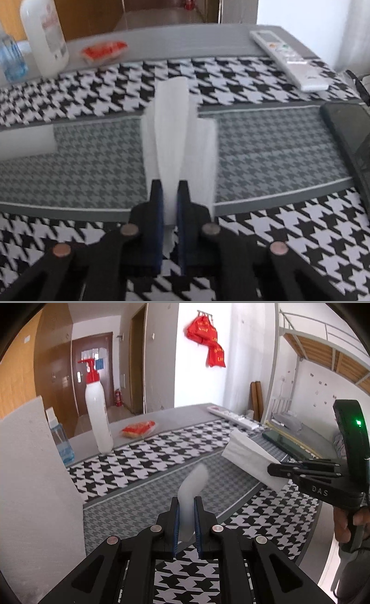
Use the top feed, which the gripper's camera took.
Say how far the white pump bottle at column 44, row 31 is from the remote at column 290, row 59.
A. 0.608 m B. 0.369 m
B.
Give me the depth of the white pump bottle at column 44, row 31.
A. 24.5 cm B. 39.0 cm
A.
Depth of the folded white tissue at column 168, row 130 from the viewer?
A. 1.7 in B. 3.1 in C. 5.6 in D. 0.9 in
C.
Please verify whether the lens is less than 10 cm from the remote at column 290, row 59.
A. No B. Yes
A.
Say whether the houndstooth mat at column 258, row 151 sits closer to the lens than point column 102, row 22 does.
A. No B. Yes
B.
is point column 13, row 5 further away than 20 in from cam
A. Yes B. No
A.
